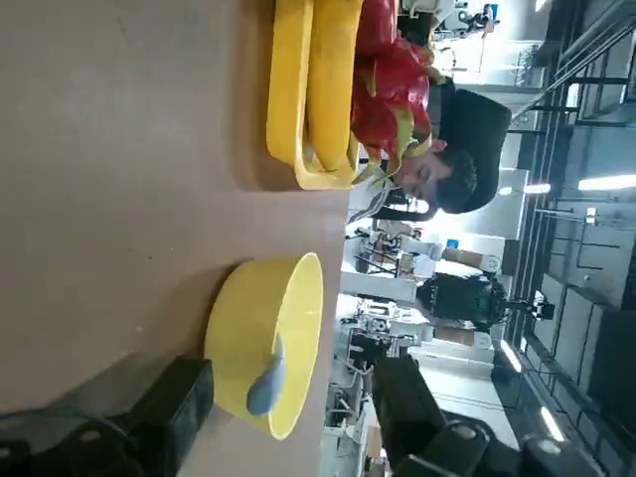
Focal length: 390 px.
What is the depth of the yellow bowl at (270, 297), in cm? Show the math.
Real size: about 9.6 cm
Edges: (245, 421), (278, 259)
Size in pixels = sqrt((278 - 245)^2 + (421 - 259)^2) = 165 px
Depth = focal length * real size / size in pixels = 390 * 9.6 / 165 = 22.7 cm
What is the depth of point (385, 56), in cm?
35.7
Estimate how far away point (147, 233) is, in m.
0.165
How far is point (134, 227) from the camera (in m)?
0.156
